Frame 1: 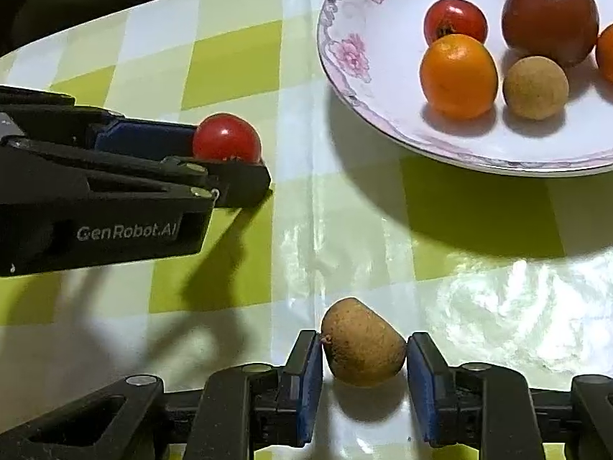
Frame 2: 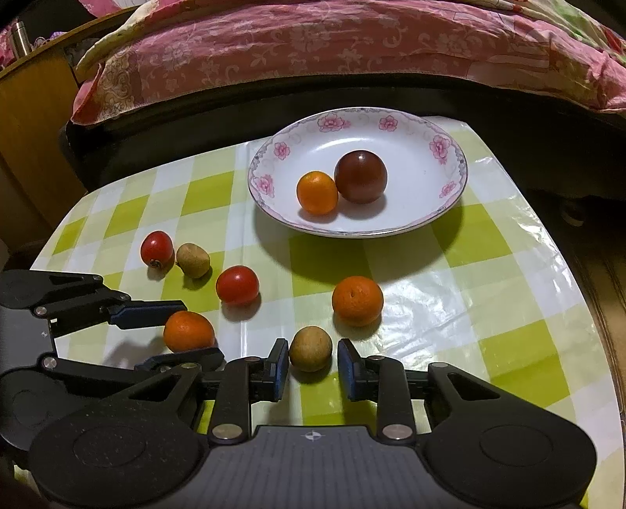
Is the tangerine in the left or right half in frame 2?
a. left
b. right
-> a.
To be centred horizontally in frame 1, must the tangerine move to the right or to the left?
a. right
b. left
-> b.
